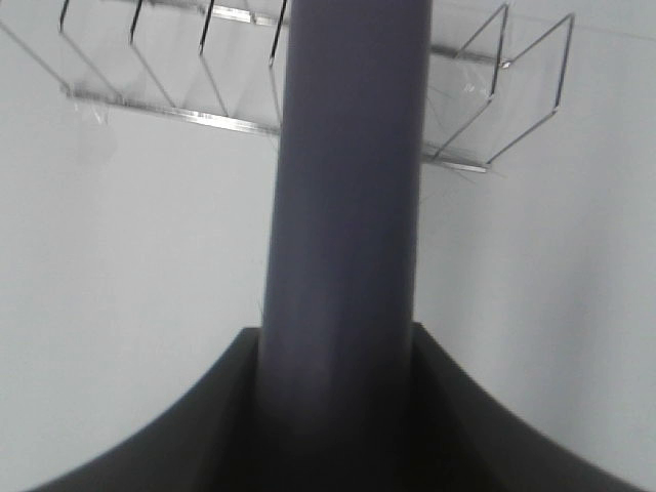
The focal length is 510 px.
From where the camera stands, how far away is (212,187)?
0.354 m

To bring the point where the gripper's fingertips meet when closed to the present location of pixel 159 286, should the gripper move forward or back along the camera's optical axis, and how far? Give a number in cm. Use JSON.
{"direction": "forward", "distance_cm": 22.6}

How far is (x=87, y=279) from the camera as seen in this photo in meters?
0.344

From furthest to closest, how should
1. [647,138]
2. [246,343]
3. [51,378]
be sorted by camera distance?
1. [647,138]
2. [51,378]
3. [246,343]

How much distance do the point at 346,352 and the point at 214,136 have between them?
0.952 feet

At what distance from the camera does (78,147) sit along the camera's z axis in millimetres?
350

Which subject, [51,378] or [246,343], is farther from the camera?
[51,378]

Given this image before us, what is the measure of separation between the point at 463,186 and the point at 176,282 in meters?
0.210

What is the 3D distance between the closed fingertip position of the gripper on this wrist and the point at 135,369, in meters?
0.262

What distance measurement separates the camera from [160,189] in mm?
351

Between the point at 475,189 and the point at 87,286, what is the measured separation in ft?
0.895

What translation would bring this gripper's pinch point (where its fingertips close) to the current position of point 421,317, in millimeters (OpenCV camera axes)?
(64, 30, 235)

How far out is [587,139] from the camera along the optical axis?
0.371 meters

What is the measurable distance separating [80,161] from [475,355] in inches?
11.79

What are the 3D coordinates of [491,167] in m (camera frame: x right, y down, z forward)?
(0.116, -0.043, 0.366)

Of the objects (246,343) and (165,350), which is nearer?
(246,343)

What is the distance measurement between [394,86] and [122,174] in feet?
0.972

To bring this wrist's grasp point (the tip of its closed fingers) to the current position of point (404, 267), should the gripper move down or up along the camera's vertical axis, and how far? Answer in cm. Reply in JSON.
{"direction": "up", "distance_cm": 2.4}

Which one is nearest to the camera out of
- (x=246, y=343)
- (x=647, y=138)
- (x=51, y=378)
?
(x=246, y=343)

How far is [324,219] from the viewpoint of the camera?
9.3 cm

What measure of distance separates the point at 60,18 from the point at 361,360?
1.182 ft

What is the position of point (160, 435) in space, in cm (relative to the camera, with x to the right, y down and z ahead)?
(-2.4, 2.9, 7.3)

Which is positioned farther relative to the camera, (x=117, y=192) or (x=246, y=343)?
(x=117, y=192)

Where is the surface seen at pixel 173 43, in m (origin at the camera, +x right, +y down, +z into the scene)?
(-0.107, -0.128, 0.359)

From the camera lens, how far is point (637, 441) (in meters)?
0.357

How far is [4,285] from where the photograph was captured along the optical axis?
1.116 ft

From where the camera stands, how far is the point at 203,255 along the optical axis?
35.0 cm
